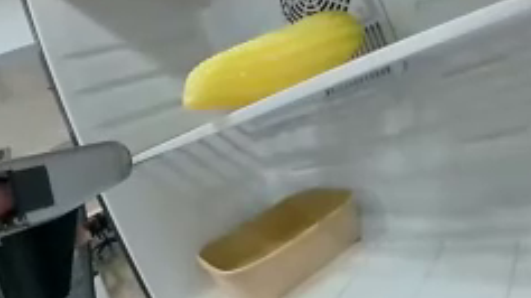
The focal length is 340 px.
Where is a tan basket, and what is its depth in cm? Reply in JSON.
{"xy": [267, 256], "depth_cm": 28.9}
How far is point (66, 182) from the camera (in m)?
0.15
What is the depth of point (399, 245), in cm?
30.5
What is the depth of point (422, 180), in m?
0.31
